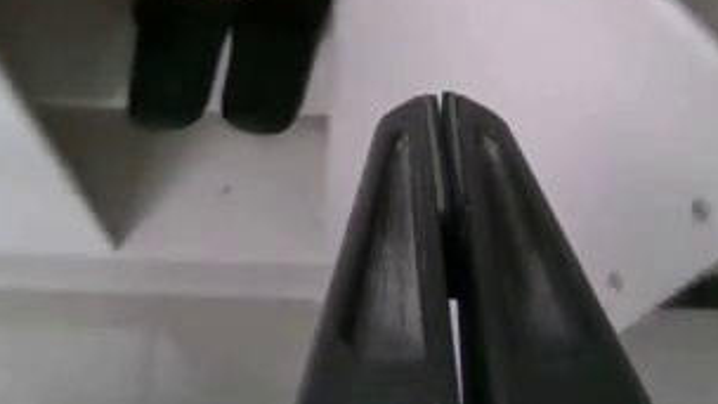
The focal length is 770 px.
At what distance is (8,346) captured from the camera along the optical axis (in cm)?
108.4

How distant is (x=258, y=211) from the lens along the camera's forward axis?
101.5cm

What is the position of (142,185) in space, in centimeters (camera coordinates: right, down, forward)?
(-28.4, -2.3, 101.6)

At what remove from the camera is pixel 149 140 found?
1030mm

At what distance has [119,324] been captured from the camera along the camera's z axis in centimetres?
110.2

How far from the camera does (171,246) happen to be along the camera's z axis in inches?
39.16

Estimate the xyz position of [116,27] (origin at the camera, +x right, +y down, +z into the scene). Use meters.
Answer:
(-0.252, -0.182, 0.797)

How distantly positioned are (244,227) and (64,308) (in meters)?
0.305

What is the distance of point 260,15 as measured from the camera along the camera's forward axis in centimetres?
75.0

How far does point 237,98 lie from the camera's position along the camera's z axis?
2.472ft

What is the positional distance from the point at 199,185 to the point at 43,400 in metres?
0.366

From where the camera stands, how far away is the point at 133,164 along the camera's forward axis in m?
1.021

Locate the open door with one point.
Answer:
(582, 72)
